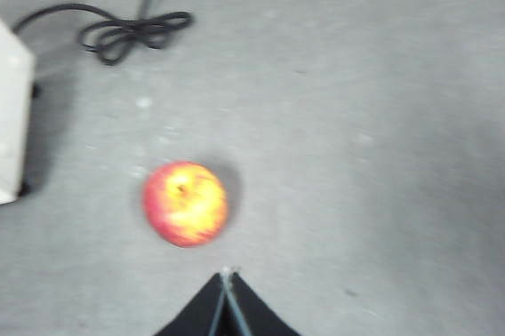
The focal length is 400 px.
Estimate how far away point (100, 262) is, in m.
0.40
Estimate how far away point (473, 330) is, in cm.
30.7
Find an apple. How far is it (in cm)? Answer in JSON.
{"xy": [186, 204], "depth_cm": 33.8}
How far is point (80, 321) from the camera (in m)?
0.38
